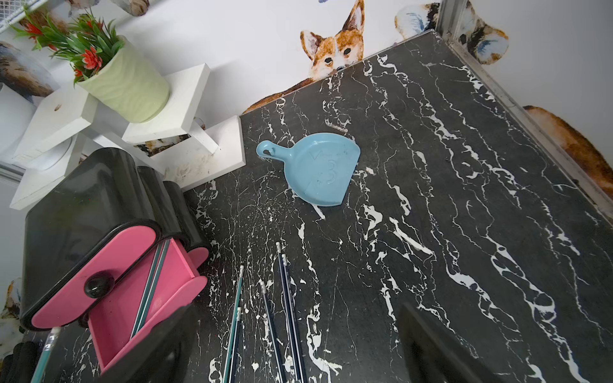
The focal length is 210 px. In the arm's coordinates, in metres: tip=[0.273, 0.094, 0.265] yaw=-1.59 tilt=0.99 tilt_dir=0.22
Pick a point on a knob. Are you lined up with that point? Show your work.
Knob: at (101, 282)
Where the gripper would land if lowered straight down: (357, 316)
Gap right in the picture ≈ -0.308 m
Gap up in the picture ≈ 0.034 m
Picture right, in the arm's axes = (cos(yaw), sin(yaw)) = (cos(-1.59), sin(-1.59)) = (-0.019, -1.000)
Picture up, in the arm's axes = (-sin(yaw), cos(yaw)) = (1.000, -0.019)
Move = gap right · picture right + gap up · picture up = -0.308 · (-0.019, -1.000) + 0.034 · (1.000, -0.019) = (0.040, 0.307) m
Goal = tip + move = (0.273, 0.094) + (0.040, 0.307) = (0.313, 0.401) m
Length of the move = √(0.040² + 0.307²) = 0.310 m
Lined up (within 0.02 m)? 0.310 ≥ 0.02, so no
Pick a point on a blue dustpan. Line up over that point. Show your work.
Blue dustpan: at (320, 161)
Where the gripper would land if lowered straight down: (357, 316)
Gap right in the picture ≈ -0.042 m
Gap up in the picture ≈ 0.255 m
Picture right, in the arm's axes = (cos(yaw), sin(yaw)) = (cos(-1.59), sin(-1.59)) = (-0.019, -1.000)
Picture up, in the arm's axes = (-sin(yaw), cos(yaw)) = (1.000, -0.019)
Move = gap right · picture right + gap up · picture up = -0.042 · (-0.019, -1.000) + 0.255 · (1.000, -0.019) = (0.256, 0.037) m
Goal = tip + move = (0.273, 0.094) + (0.256, 0.037) = (0.529, 0.131) m
Length of the move = √(0.256² + 0.037²) = 0.259 m
Lined up before the move (within 0.02 m)? 0.259 ≥ 0.02, so no
